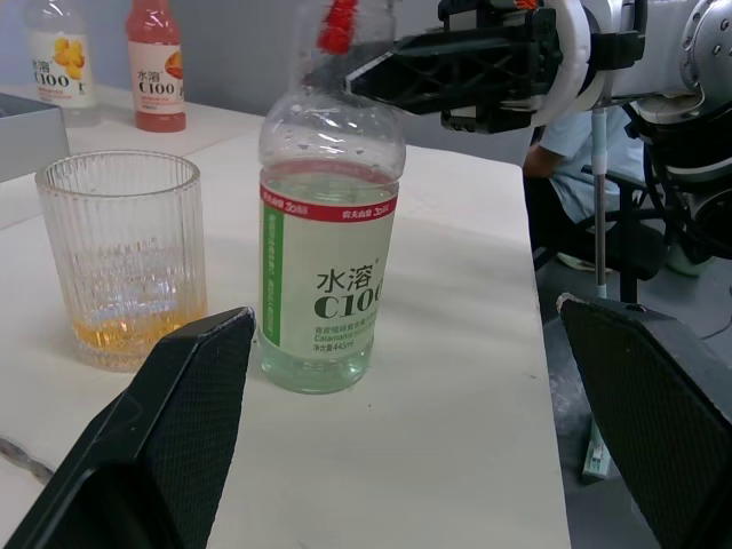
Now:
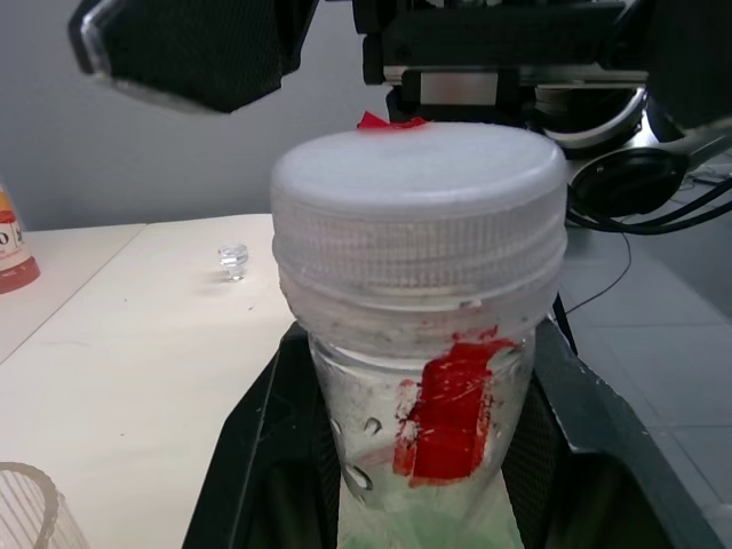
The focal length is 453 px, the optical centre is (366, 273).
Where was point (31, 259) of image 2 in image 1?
[182, 113]
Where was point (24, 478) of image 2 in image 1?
[180, 162]
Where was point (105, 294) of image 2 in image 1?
[229, 151]
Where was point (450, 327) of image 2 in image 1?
out of view
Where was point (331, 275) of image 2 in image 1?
out of view
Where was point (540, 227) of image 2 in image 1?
out of view
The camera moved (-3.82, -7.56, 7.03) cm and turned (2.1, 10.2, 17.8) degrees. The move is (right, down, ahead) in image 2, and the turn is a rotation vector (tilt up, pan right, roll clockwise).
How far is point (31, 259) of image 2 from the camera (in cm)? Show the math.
Same point in image 1: (182, 113)
Lens distortion: small
With the camera's turn undone = (182, 113) rotated by (-2.1, -10.2, -17.8) degrees = (40, 198)
Parallax in y = 198 − 259 = -61 px
Pixels from centre = 198 − 273 = -75 px
Depth = (focal length × move down − pixels from centre × move ahead) / parallax = (453 × (-7.56) − (-75) × 7.03) / (-61) = (-3424.68 − (-527.25)) / (-61) = -2897.43 / (-61) = 47.5 cm
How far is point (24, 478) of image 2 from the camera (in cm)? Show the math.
Same point in image 1: (180, 162)
Lens distortion: small
With the camera's turn undone = (180, 162) rotated by (-2.1, -10.2, -17.8) degrees = (54, 250)
Parallax in y = 250 − 478 = -228 px
Pixels from centre = 250 − 273 = -23 px
Depth = (focal length × move down − pixels from centre × move ahead) / parallax = (453 × (-7.56) − (-23) × 7.03) / (-228) = (-3424.68 − (-161.69)) / (-228) = -3262.99 / (-228) = 14.3 cm
